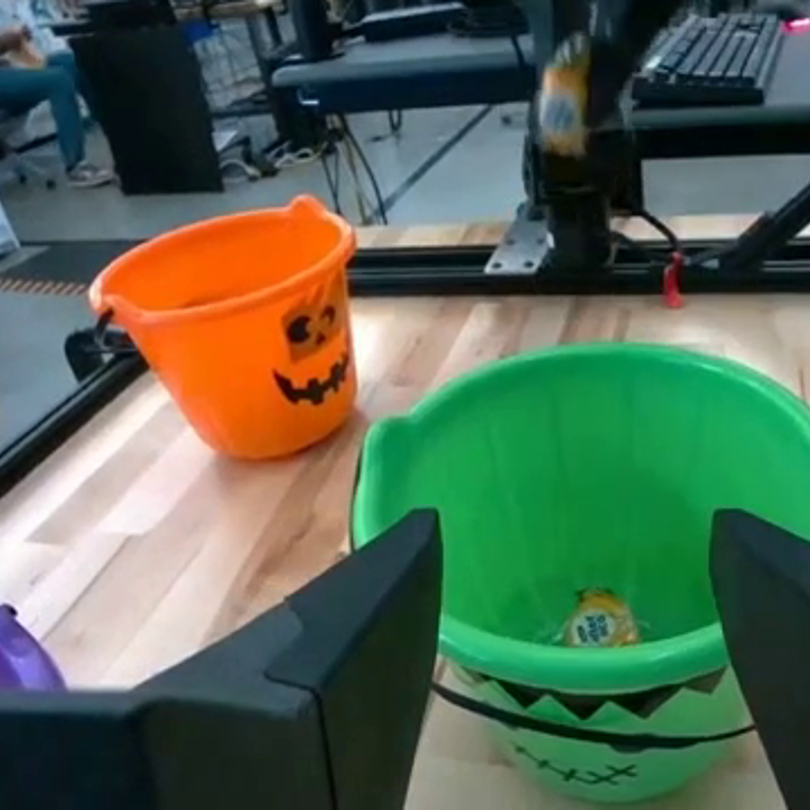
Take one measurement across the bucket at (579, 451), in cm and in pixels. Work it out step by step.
True size ~ 16.3 cm
Edge pixels: (485, 716), (681, 351)
Size in pixels = sqrt((681 - 485)**2 + (716 - 351)**2) = 414 px
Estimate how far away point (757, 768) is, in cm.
29.2
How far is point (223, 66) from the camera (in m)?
4.570
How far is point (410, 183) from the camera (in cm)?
362.0
